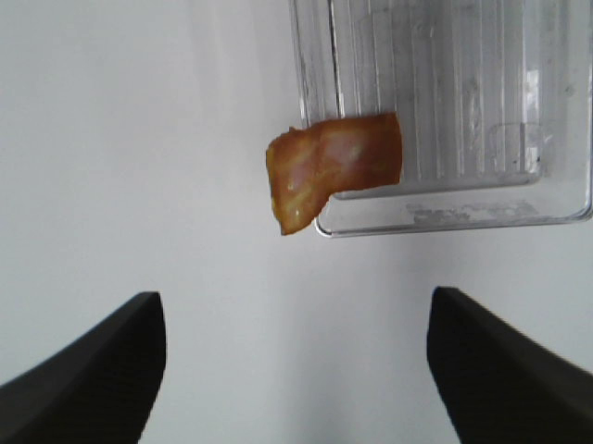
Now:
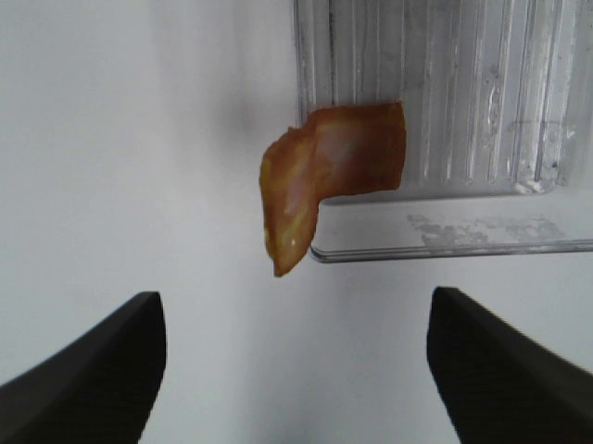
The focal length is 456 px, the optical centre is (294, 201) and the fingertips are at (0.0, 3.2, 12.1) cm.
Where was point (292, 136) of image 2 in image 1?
[292, 133]
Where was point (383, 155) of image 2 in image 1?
[383, 156]
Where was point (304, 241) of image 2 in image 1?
[308, 214]
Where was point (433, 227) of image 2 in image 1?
[425, 211]
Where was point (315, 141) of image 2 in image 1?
[321, 143]
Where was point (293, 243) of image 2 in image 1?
[297, 213]
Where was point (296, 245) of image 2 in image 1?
[300, 215]
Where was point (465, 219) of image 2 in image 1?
[455, 205]
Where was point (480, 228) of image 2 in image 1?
[465, 211]
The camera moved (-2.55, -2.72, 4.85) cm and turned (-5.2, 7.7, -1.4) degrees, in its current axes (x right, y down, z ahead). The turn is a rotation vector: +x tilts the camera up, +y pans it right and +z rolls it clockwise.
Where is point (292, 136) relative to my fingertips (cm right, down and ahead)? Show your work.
In image 1: (292, 133)
Lens distortion: small
Without the rotation = (292, 133) rotated by (5.2, -7.7, 1.4) degrees = (232, 88)
Shift in x = 232 − 292 = -60 px
Pixels from centre = 232 − 294 = -62 px
Depth = (focal length × move right − pixels from centre × move ahead) ÷ shift = (456 × (-2.55) − (-62) × 4.85) ÷ (-60) = (-1162.8 − (-300.7)) ÷ (-60) = -862.1 ÷ (-60) = 14.4 cm
Right of the camera = (x − centre x) × depth ÷ focal length = (292 − 294) × 14.4 ÷ 456 = -0.1 cm
Down from the camera = (y − centre y) × depth ÷ focal length = (136 − 201) × 14.4 ÷ 456 = -2.1 cm
From the fingertips = (right, down, depth) − fingertips = (-0.1, -2.1, 14.4) − (0.0, 3.2, 12.1) = (-0.1, -5.3, 2.3) cm
Would closing now pinch that exact spot? no
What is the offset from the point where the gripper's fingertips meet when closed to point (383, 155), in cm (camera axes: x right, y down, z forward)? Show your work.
In image 1: (383, 156)
Lens distortion: small
Without the rotation = (383, 156) rotated by (5.2, -7.7, 1.4) degrees = (323, 116)
Shift in x = 323 − 383 = -60 px
Pixels from centre = 323 − 294 = 29 px
Depth = (focal length × move right − pixels from centre × move ahead) ÷ shift = (456 × (-2.55) − 29 × 4.85) ÷ (-60) = (-1162.8 − 140.65) ÷ (-60) = -1303.45 ÷ (-60) = 21.7 cm
Right of the camera = (x − centre x) × depth ÷ focal length = (383 − 294) × 21.7 ÷ 456 = 4.2 cm
Down from the camera = (y − centre y) × depth ÷ focal length = (155 − 201) × 21.7 ÷ 456 = -2.2 cm
From the fingertips = (right, down, depth) − fingertips = (4.2, -2.2, 21.7) − (0.0, 3.2, 12.1) = (4.2, -5.4, 9.6) cm
Would closing now pinch that exact spot? no
